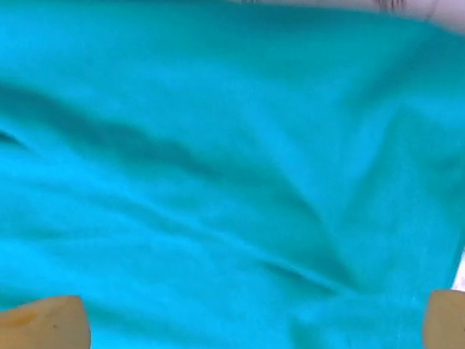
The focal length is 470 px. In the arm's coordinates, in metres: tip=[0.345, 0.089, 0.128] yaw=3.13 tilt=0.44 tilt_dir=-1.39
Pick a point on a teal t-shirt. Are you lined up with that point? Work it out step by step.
Teal t-shirt: at (248, 179)
Spot straight below the gripper: (276, 216)
Offset right in the image ≈ -0.012 m
Offset up in the image ≈ 0.017 m
Image right, in the arm's axes = (cos(yaw), sin(yaw)) = (cos(3.13), sin(3.13)) = (-1.000, 0.012)
Image up, in the arm's axes = (-sin(yaw), cos(yaw)) = (-0.012, -1.000)
Move = offset right × image right + offset up × image up = -0.012 × (-1.000, 0.012) + 0.017 × (-0.012, -1.000) = (0.012, -0.017) m
Goal = tip + move = (0.345, 0.089) + (0.012, -0.017) = (0.357, 0.072) m
Distance to move = √(0.012² + (-0.017)²) = 0.021 m
Lined up (within 0.02 m)? 0.021 ≥ 0.02, so no
